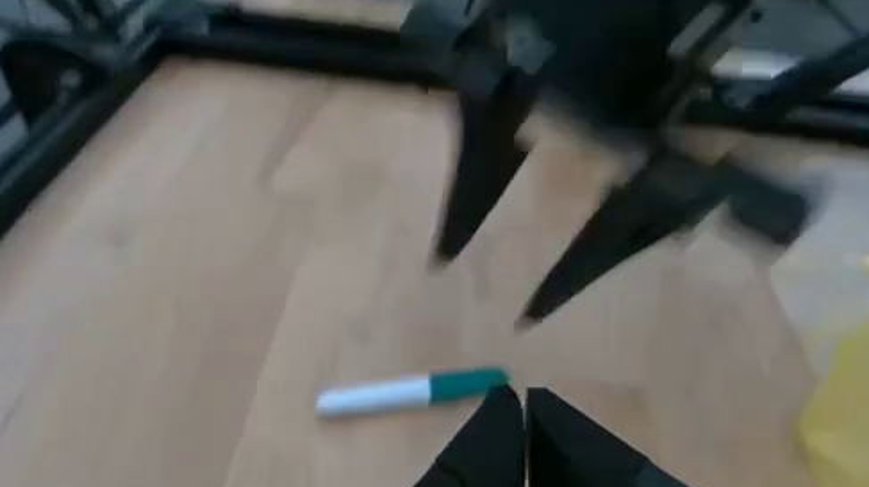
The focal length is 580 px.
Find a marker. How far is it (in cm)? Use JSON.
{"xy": [414, 395], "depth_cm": 27.1}
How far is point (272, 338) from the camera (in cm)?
29.0
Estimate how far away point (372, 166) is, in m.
0.397
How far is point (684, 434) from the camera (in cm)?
27.9
